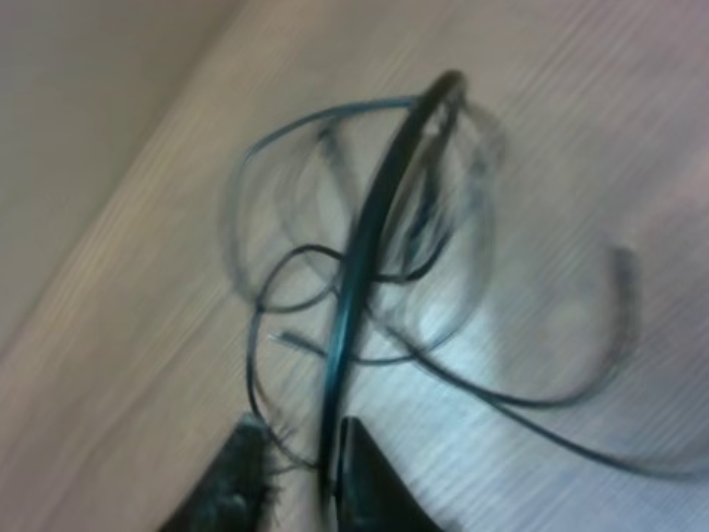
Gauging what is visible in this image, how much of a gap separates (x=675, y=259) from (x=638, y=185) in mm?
53

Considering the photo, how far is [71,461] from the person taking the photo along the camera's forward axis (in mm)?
443

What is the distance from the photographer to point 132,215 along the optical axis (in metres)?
0.45

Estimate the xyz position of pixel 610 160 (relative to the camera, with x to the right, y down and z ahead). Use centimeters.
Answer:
(17.2, -7.1, 33.7)

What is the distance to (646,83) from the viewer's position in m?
0.34

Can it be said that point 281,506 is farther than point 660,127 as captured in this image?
Yes

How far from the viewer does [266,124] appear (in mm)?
413

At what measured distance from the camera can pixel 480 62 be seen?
1.202ft

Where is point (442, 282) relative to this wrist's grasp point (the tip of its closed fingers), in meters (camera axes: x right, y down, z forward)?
(0.072, -0.022, 0.267)

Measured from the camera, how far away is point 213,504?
6.0 cm

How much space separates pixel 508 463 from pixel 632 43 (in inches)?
11.72

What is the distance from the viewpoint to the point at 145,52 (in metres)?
0.40

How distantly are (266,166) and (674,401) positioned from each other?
33.7 centimetres

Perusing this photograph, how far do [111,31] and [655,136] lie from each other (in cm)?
40.3

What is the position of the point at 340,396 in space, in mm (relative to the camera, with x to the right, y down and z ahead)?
(-12, 102, 375)

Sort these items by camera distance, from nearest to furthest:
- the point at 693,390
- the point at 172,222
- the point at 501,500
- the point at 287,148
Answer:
the point at 693,390 < the point at 501,500 < the point at 287,148 < the point at 172,222

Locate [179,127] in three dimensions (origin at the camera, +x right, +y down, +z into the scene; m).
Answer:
(-0.166, -0.131, 0.439)

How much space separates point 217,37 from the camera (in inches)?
17.14

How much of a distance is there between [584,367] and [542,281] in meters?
0.06

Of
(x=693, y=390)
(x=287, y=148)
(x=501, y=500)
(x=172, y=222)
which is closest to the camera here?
(x=693, y=390)

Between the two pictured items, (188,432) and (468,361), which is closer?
(468,361)

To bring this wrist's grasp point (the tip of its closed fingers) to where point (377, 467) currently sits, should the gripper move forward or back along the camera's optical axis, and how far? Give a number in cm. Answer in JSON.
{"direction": "back", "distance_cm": 2.2}

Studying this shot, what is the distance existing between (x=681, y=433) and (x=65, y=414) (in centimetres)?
50.8

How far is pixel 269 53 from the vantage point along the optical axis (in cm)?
41.8

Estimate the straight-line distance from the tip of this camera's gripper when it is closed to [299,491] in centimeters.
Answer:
32.0

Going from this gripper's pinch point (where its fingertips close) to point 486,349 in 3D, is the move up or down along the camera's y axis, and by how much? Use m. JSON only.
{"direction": "down", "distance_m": 0.025}

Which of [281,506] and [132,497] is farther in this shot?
[132,497]
